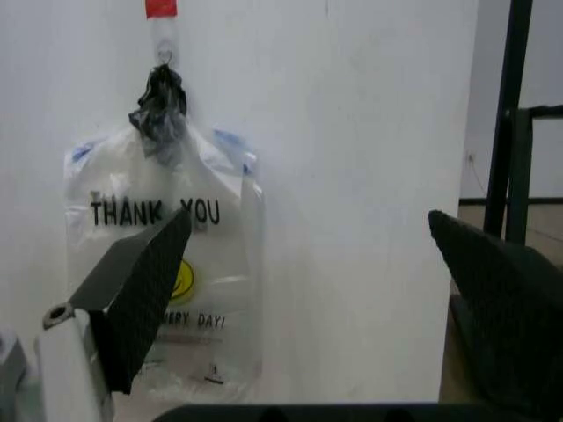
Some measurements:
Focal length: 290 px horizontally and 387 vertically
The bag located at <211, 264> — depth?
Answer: 490 mm
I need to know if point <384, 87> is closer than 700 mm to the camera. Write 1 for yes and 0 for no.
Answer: 1
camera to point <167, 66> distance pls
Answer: 461 mm
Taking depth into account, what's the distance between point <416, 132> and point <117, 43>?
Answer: 518 mm
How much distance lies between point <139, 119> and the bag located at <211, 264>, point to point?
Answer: 209 mm
